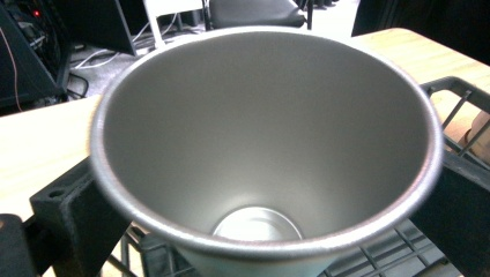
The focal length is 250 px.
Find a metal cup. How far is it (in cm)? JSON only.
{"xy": [266, 143], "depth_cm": 10.8}
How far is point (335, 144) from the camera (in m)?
0.09
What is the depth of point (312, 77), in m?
0.10
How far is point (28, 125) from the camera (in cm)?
30.8
